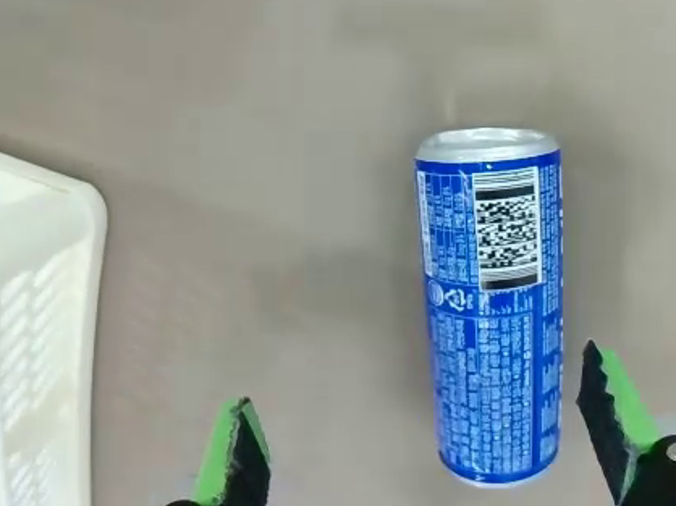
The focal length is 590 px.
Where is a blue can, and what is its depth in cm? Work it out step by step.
Position in the image: (494, 307)
Endpoints: (425, 311), (561, 302)
Size in the image = sqrt((561 - 425)^2 + (311 - 302)^2) = 136 px
Real size ≈ 4.8 cm
Depth = focal length * real size / size in the image = 590 * 4.8 / 136 = 20.8 cm
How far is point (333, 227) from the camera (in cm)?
24.4
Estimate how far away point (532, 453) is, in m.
0.208
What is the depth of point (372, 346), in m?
0.256
